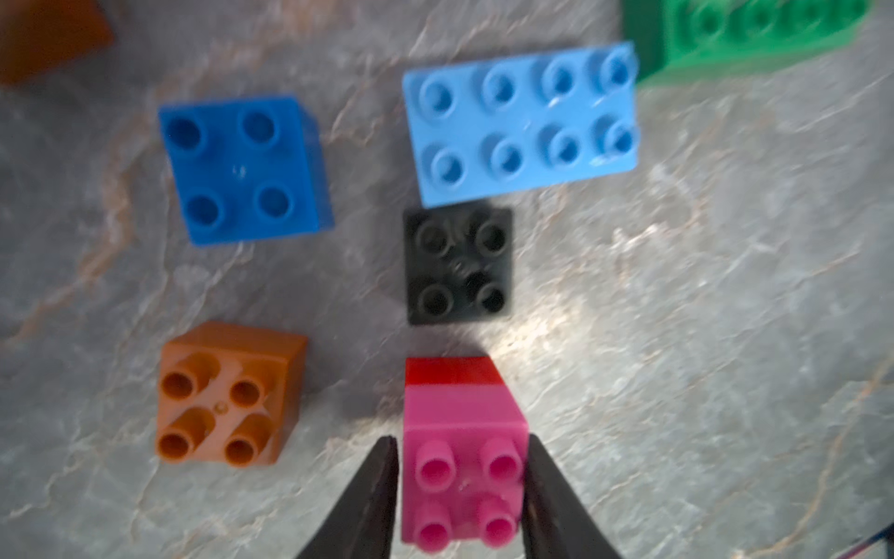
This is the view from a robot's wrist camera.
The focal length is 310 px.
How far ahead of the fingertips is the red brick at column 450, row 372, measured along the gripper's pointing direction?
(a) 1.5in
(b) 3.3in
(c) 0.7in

c

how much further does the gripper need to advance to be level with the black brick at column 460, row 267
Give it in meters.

0.019m

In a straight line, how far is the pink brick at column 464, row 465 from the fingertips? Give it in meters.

0.018m

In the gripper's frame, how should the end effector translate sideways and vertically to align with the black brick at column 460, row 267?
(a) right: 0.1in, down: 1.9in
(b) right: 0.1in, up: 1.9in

b

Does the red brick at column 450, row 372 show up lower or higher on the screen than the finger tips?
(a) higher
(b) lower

a

